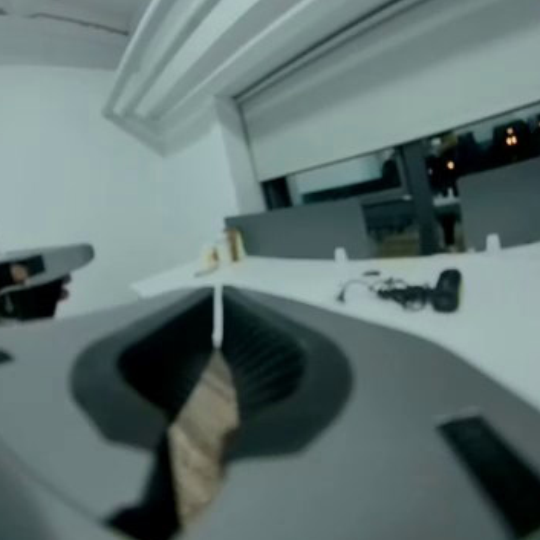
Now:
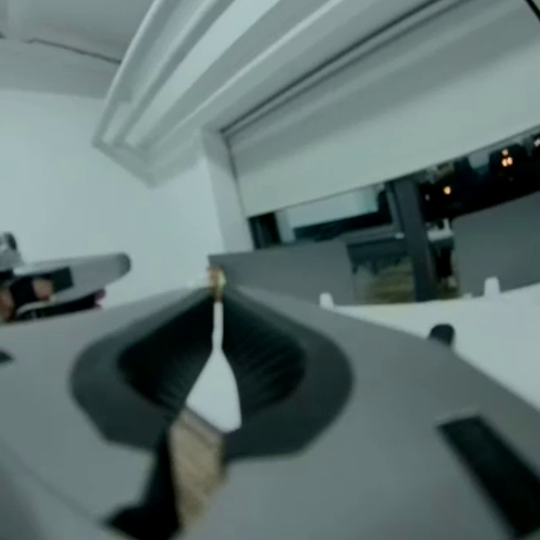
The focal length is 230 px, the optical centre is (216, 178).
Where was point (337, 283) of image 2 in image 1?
[351, 240]
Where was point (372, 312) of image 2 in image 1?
[381, 269]
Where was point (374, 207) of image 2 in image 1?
[379, 175]
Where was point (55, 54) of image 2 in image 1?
[59, 28]
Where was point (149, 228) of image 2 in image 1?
[162, 197]
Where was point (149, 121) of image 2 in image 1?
[159, 91]
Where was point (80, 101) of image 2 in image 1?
[88, 74]
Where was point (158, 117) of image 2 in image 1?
[169, 86]
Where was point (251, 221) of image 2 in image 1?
[264, 185]
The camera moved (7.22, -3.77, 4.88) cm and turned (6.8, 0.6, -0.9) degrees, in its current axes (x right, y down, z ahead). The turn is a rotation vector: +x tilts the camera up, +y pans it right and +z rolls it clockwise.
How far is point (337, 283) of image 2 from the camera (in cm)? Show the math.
In image 1: (351, 240)
Lens distortion: too large to triangulate
Estimated depth ≈ 73.0 cm
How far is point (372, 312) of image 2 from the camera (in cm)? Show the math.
In image 1: (381, 269)
Lens distortion: too large to triangulate
Estimated depth ≈ 61.5 cm
